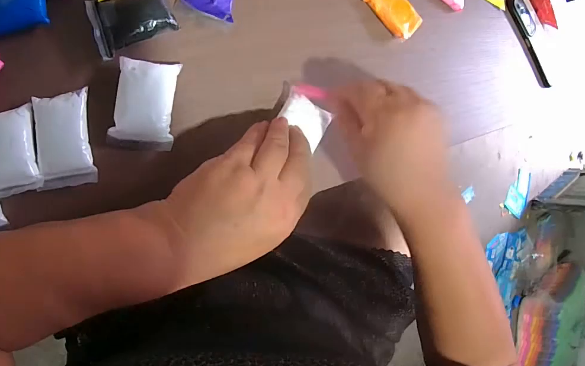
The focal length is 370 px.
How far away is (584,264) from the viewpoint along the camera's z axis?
4.901 feet

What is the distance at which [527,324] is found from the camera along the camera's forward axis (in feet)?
4.92

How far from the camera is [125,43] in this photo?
0.26 metres

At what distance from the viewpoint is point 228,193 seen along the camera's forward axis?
226mm

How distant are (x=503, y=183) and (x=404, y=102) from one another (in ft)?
4.81

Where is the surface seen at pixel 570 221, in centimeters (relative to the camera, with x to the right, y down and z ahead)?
(151.9, 20.6, 155.4)

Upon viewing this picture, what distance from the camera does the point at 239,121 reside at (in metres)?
0.31

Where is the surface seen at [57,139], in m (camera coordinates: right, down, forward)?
(-0.179, -0.033, 0.235)

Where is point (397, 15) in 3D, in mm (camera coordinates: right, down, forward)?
(116, -183, 358)

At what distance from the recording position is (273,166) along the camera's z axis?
0.25m

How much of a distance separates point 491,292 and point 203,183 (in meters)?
0.26

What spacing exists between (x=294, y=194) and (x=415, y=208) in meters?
0.09

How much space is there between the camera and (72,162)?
0.24 metres

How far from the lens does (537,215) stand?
5.130 ft

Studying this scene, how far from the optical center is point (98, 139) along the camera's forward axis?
261 mm
